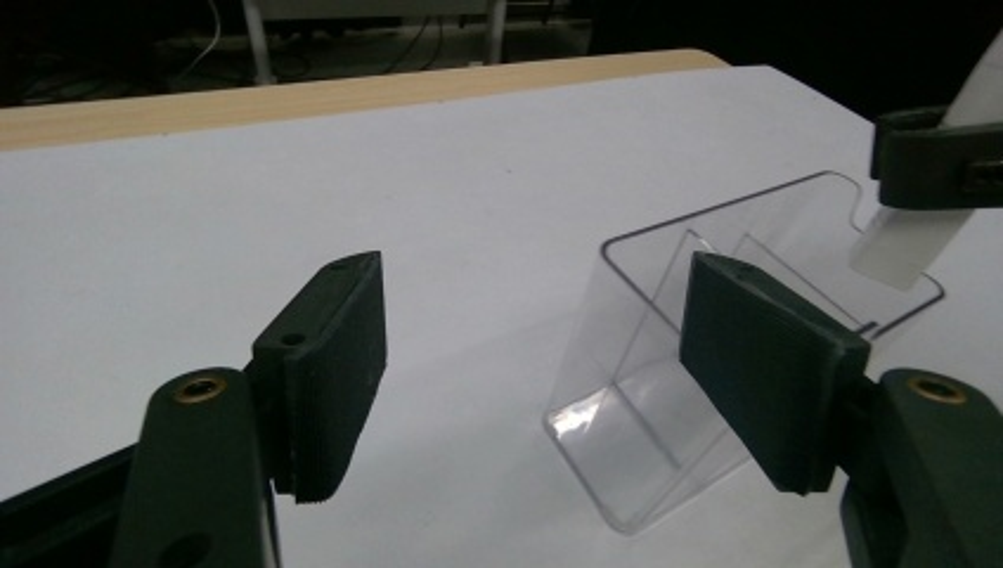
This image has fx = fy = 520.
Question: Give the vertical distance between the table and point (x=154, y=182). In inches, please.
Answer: 0.0in

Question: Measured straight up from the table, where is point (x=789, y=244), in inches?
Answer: 2.7in

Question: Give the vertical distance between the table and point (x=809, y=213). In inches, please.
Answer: 3.4in

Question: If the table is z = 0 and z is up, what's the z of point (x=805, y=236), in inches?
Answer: 3.0in

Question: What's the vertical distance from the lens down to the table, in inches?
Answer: 8.0in

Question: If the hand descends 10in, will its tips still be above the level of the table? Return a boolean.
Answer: false

